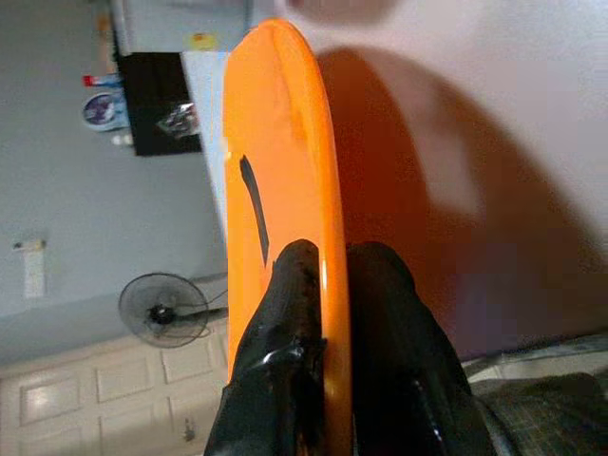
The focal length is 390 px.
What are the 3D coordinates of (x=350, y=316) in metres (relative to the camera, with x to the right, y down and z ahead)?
(0.008, 0.016, 0.065)

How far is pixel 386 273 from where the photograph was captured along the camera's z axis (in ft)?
0.23

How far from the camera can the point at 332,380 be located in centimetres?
6.1

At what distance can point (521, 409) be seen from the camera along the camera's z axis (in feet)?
1.71

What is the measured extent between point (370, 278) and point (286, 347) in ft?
0.07

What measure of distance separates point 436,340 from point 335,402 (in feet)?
0.06

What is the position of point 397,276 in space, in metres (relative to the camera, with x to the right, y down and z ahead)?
(0.017, 0.010, 0.069)

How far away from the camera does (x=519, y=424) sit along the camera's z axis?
507 mm

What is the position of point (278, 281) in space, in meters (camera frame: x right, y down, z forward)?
(-0.004, 0.010, 0.069)

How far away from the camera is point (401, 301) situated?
6.4 centimetres

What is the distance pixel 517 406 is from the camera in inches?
20.78

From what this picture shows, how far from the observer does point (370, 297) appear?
67mm

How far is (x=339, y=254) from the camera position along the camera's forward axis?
0.07 meters

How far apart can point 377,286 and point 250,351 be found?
0.96 inches

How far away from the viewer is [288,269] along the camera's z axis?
0.07 m
